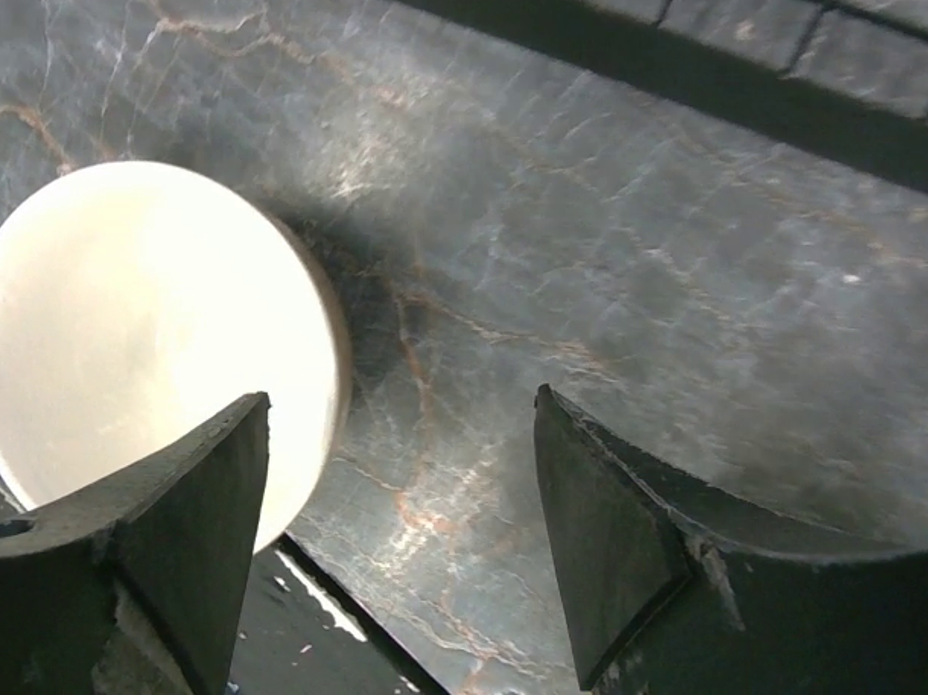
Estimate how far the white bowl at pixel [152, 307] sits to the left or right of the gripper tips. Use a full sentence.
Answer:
The TCP must translate sideways to align with the white bowl at pixel [152, 307], by 8.3 centimetres left.
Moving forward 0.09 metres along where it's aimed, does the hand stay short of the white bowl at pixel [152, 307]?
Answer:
No
